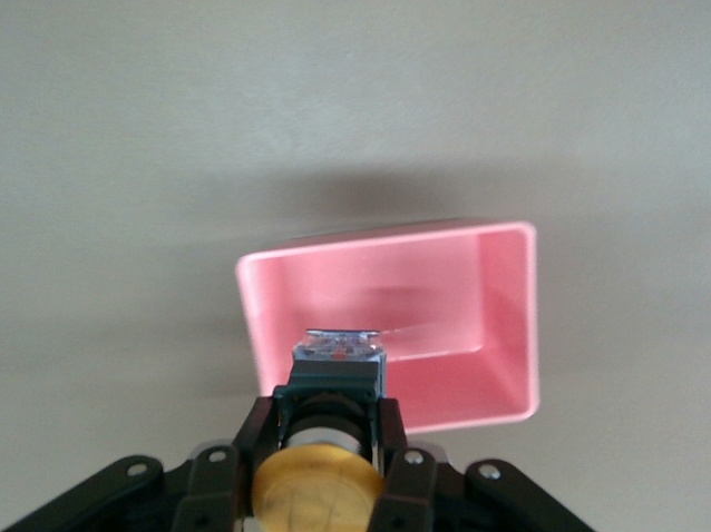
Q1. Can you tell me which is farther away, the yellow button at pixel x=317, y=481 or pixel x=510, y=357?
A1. pixel x=510, y=357

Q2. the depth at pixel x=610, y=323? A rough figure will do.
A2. around 299 millimetres

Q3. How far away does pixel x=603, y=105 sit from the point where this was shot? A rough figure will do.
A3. around 264 millimetres

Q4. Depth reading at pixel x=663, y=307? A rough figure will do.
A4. around 296 millimetres

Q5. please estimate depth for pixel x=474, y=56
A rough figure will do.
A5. around 257 millimetres

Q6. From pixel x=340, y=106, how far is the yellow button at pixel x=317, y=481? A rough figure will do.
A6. around 214 millimetres

